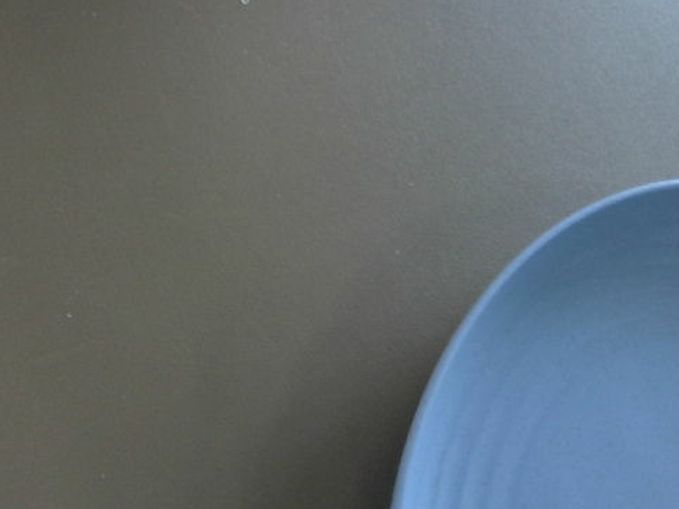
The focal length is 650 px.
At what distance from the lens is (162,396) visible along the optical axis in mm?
175

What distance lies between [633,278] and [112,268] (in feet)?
0.529

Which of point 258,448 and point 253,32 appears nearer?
point 258,448

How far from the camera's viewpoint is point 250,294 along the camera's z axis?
0.186m

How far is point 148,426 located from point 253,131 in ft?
0.291

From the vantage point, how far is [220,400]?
0.179 metres

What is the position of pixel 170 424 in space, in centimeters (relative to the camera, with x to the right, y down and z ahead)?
(-4.5, 4.5, 17.4)

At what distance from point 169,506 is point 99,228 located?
0.251 feet

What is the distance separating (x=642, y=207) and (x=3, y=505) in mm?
198

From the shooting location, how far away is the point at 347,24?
21.0 cm

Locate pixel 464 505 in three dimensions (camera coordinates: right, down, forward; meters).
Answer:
(0.035, 0.071, 0.186)

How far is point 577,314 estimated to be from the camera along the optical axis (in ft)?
0.675

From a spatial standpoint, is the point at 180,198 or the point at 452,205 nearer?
the point at 180,198

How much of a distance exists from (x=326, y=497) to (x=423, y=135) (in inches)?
4.44

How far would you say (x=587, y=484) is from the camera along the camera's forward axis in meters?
0.199

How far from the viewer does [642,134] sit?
23.0 cm

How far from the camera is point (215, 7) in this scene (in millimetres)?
199

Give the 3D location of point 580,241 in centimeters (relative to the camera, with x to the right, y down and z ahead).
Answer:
(7.5, -0.4, 20.3)

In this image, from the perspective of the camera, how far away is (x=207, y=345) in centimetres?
18.0

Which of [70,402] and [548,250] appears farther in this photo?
[548,250]

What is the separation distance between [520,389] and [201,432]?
9.4cm
